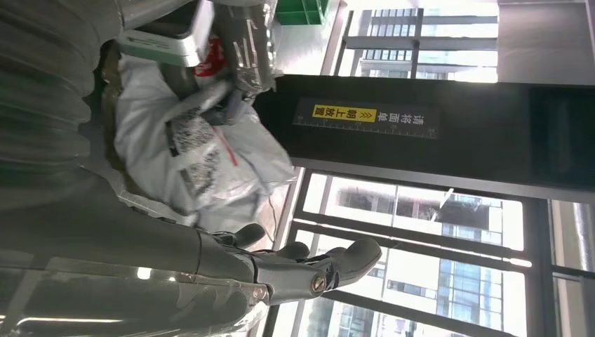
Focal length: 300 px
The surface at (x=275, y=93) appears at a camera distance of 18.1 in.
